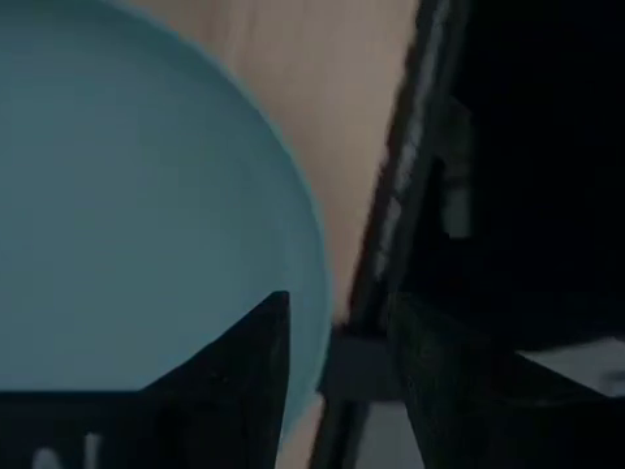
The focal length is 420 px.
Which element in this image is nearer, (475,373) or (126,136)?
(475,373)

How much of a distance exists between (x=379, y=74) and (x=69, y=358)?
15.2 cm

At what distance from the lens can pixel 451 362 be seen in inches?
2.75

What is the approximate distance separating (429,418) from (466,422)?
0.01 metres

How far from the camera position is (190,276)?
0.500 feet

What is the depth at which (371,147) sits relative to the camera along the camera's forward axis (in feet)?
0.53

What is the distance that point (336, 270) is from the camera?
0.554ft

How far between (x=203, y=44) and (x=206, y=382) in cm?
11.8

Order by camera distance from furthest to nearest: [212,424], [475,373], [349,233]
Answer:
[349,233] > [475,373] > [212,424]

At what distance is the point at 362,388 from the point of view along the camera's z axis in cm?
18.0

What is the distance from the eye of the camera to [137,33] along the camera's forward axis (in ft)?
0.43

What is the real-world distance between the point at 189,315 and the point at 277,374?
8.1 cm

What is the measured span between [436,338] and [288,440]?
122 mm

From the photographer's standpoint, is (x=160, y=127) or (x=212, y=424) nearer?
(x=212, y=424)

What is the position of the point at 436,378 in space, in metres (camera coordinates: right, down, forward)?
(0.022, 0.026, 0.076)

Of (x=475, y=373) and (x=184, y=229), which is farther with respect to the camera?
(x=184, y=229)

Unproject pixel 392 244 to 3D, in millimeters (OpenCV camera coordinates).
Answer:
(33, 4, 173)

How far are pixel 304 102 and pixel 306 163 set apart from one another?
22 millimetres

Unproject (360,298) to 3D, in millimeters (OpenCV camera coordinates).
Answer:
(20, 27, 176)

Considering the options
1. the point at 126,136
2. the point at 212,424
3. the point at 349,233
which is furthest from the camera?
the point at 349,233

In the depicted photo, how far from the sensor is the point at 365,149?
162 mm

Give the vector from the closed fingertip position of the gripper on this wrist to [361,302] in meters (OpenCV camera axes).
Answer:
(0.012, 0.009, 0.067)

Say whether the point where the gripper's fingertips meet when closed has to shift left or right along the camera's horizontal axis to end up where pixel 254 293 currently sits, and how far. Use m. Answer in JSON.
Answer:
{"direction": "left", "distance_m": 0.030}

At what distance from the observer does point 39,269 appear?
0.455ft

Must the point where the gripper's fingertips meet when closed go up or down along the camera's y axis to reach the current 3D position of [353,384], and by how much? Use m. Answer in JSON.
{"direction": "down", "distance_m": 0.044}

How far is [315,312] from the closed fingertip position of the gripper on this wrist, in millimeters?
55

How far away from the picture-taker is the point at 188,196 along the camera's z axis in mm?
147
